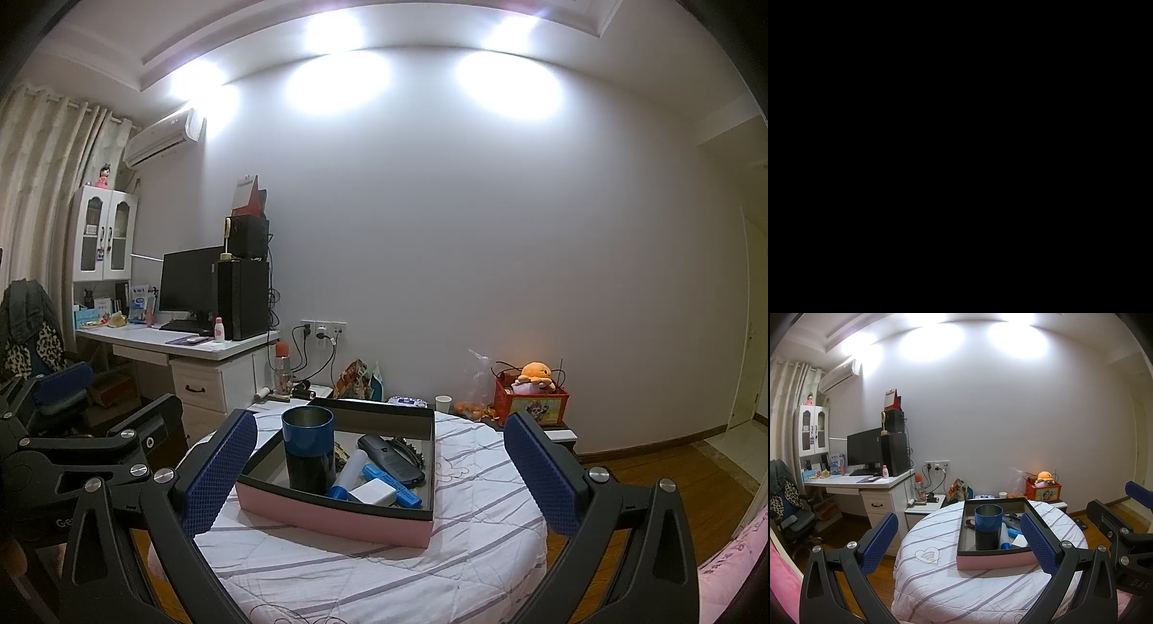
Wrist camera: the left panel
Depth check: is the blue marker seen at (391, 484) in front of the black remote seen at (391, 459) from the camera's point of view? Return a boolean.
true

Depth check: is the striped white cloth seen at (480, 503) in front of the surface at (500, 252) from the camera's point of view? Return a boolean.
true

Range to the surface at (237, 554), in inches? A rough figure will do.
about 9 inches

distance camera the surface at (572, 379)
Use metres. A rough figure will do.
about 1.33 metres

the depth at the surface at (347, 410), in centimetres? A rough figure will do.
about 54 centimetres

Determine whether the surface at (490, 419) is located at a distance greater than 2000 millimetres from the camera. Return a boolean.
false

